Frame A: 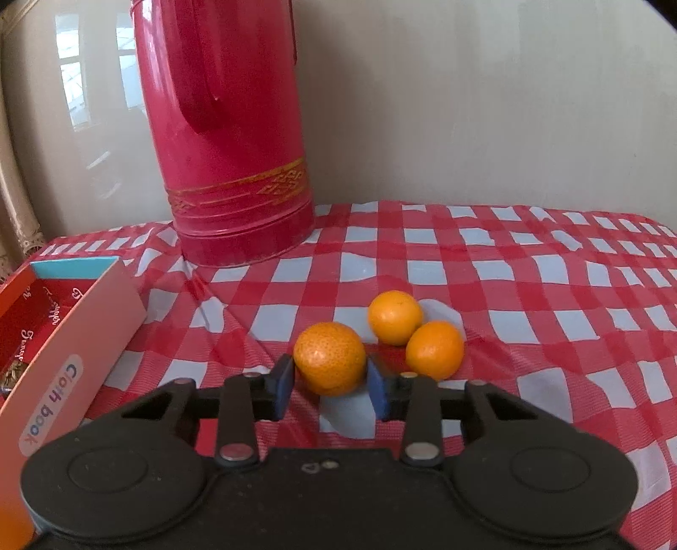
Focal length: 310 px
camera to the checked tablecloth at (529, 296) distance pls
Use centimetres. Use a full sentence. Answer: From the viewpoint of this photo, the checked tablecloth at (529, 296) is 20.0 centimetres away.
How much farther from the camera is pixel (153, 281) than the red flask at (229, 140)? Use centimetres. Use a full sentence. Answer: Pixel (153, 281) is more remote from the camera than the red flask at (229, 140) by 3.8 centimetres.
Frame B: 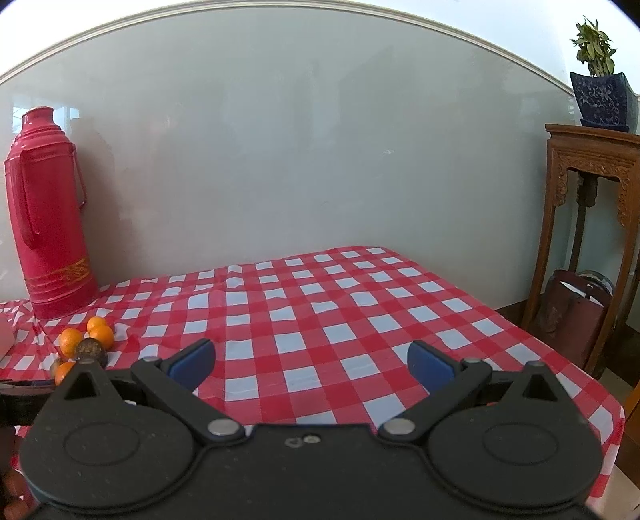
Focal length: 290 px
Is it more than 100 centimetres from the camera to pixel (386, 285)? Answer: no
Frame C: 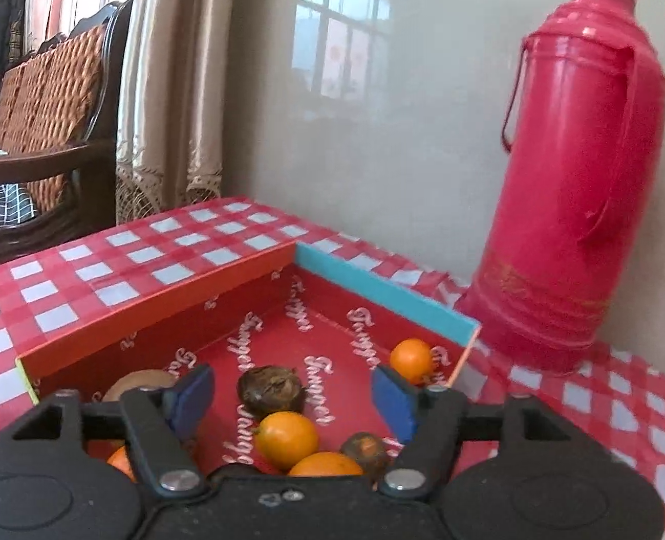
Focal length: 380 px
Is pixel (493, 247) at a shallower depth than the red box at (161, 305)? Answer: no
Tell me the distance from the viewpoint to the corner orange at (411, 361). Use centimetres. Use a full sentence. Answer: The camera's distance to the corner orange at (411, 361) comes out to 25.2 centimetres.
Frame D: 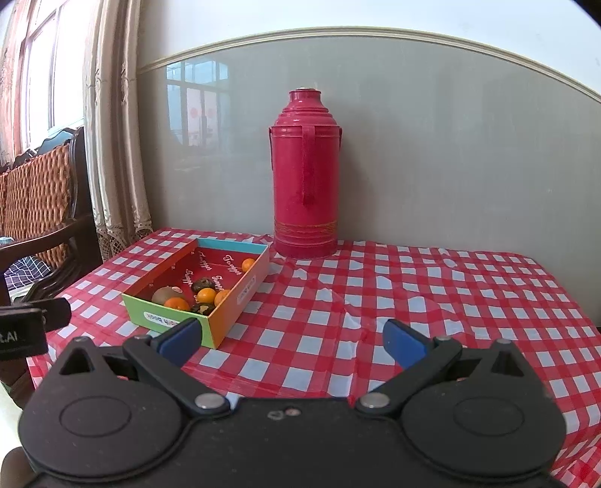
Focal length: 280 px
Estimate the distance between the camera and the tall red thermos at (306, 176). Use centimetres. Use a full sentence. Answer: The z-distance from the camera to the tall red thermos at (306, 176) is 51.3 centimetres.
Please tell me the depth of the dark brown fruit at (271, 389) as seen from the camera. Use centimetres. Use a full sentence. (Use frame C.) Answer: The z-distance from the camera to the dark brown fruit at (271, 389) is 20.6 centimetres.
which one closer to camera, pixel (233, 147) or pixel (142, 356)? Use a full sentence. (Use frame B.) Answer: Measured from the camera, the closer of pixel (233, 147) and pixel (142, 356) is pixel (142, 356).
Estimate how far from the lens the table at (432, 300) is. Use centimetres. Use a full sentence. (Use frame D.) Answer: The camera's distance to the table at (432, 300) comes out to 42.7 centimetres.
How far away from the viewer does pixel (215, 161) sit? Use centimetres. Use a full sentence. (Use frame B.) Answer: The distance between the lens and pixel (215, 161) is 49.2 centimetres.
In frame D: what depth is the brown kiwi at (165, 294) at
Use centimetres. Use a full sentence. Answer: Measured from the camera, the brown kiwi at (165, 294) is 39.6 centimetres away.
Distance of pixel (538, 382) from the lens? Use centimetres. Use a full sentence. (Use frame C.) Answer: In camera coordinates, pixel (538, 382) has a depth of 28.4 centimetres.
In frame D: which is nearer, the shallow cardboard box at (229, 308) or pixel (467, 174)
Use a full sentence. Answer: Weighing the shallow cardboard box at (229, 308) against pixel (467, 174) for camera distance, the nearer is the shallow cardboard box at (229, 308).
